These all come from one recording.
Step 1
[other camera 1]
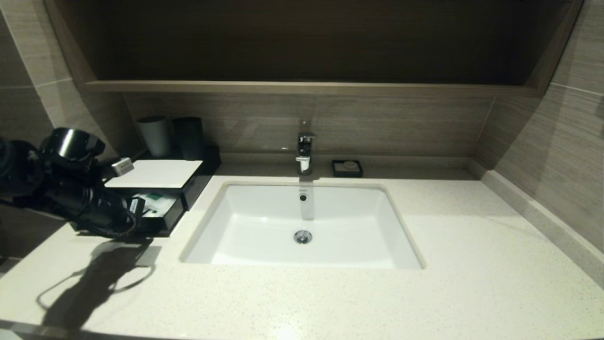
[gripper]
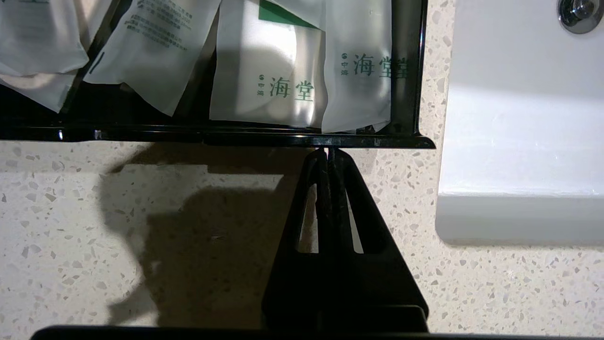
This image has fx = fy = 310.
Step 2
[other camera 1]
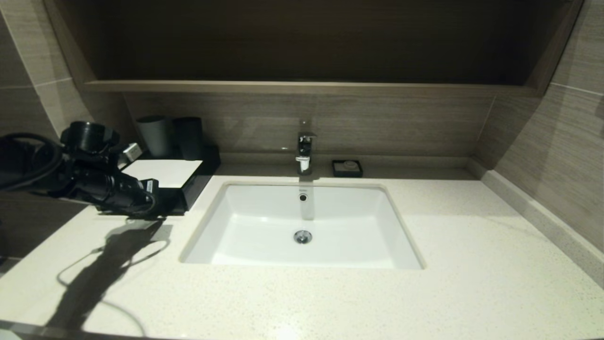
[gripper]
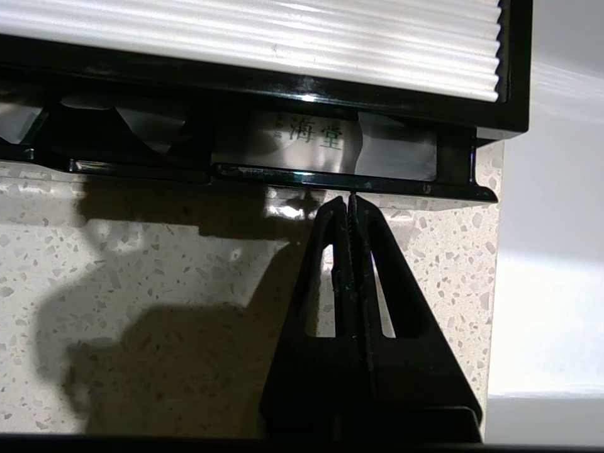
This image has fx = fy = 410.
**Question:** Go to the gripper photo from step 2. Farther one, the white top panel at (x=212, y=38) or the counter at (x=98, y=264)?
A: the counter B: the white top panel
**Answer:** A: the counter

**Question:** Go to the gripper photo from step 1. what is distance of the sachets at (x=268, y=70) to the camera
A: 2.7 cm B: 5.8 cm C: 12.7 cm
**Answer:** C: 12.7 cm

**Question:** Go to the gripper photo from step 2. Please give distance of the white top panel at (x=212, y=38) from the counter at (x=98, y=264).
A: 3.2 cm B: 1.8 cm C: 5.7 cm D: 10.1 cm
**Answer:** D: 10.1 cm

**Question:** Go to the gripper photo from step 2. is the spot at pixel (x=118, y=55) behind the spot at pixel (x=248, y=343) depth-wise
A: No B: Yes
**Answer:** A: No

